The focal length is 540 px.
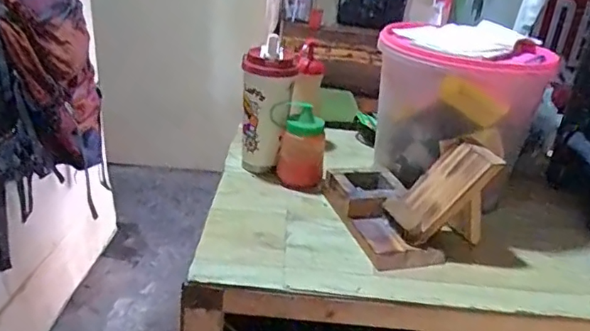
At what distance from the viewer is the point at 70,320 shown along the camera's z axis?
194.4cm

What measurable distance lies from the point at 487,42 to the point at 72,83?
1.24 m

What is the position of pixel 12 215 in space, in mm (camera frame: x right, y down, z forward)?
(-789, 140, 1496)

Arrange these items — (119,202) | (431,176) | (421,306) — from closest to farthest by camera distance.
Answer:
(421,306) → (431,176) → (119,202)

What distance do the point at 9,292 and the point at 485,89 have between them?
1.55m

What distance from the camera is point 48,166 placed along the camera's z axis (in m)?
1.61

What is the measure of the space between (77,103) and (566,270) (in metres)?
1.41

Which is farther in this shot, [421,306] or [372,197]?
[372,197]

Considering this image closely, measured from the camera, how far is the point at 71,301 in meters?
2.04

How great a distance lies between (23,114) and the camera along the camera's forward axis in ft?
4.79

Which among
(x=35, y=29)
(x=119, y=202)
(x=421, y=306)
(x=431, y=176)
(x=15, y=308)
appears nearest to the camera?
(x=421, y=306)

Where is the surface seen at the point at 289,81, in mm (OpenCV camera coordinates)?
(-8, -131, 832)

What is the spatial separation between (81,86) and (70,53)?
116mm

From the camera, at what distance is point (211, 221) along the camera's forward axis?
713 mm

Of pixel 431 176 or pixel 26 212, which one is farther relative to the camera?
pixel 26 212

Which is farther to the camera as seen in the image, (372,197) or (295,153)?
(295,153)

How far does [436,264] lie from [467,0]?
106.1 cm

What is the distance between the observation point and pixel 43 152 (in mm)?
1555

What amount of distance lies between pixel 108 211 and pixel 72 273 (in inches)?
10.96

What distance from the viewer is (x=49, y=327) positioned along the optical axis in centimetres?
189.9

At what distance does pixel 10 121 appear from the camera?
1434 millimetres

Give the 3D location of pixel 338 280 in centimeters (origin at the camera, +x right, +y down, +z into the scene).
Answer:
(5.2, 13.8, 64.2)

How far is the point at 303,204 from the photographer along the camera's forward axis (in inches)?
31.79
